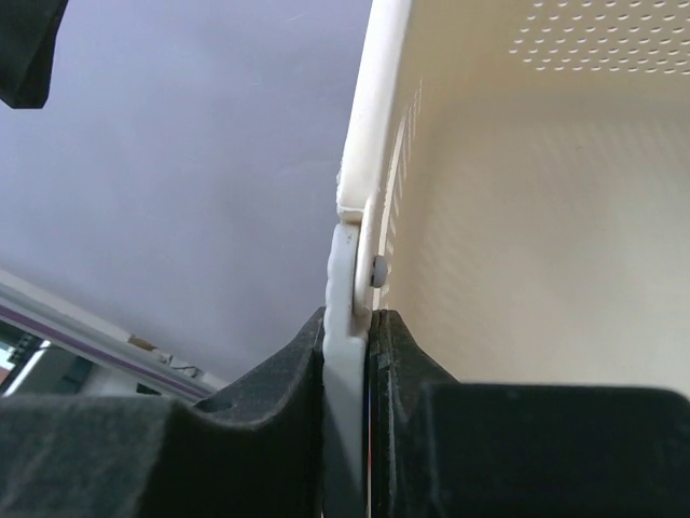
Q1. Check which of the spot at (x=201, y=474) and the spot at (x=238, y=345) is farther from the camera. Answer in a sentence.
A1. The more distant is the spot at (x=238, y=345).

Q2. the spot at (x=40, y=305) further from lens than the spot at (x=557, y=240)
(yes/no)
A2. yes

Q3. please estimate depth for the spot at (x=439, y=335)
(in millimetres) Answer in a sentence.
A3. The spot at (x=439, y=335) sits about 215 mm away.

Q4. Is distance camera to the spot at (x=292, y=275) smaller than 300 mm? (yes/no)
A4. no

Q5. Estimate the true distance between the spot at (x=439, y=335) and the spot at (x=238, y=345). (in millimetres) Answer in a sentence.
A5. The distance is about 579 mm.

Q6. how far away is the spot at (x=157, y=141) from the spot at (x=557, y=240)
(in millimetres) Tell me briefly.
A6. 476 mm or so.

